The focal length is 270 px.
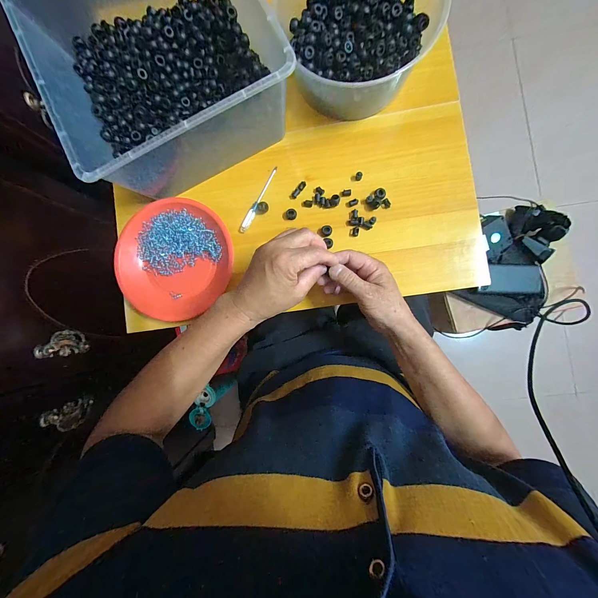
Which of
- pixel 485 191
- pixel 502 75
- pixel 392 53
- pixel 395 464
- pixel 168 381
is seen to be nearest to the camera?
pixel 395 464

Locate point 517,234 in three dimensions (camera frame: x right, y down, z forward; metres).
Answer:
(0.543, -0.160, 0.681)

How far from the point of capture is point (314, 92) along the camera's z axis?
0.409m

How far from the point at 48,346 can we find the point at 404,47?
0.688 metres

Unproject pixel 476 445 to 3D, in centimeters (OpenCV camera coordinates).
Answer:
(22.5, 18.5, 34.8)

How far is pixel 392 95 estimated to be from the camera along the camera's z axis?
435 millimetres

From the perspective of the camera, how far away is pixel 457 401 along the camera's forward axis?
353 millimetres

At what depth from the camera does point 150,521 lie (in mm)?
204

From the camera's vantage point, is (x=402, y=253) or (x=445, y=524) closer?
(x=445, y=524)

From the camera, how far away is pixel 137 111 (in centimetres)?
43.3

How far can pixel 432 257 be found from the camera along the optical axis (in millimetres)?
431

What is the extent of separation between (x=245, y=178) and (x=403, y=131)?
0.873ft

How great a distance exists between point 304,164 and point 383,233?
174mm

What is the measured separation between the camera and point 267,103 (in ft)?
1.192

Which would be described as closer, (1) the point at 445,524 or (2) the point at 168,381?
(1) the point at 445,524

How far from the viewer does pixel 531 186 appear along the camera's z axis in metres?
0.986

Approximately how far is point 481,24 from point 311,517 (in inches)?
65.32

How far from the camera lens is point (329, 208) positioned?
0.447 metres

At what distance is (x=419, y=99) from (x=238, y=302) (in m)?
0.457

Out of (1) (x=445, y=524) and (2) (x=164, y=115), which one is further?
(2) (x=164, y=115)

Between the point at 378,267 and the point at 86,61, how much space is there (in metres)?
0.566

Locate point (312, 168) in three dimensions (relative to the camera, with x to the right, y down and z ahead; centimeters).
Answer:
(2.2, -21.7, 45.5)

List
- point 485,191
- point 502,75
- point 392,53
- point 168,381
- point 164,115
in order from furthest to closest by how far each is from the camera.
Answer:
point 485,191
point 502,75
point 164,115
point 392,53
point 168,381
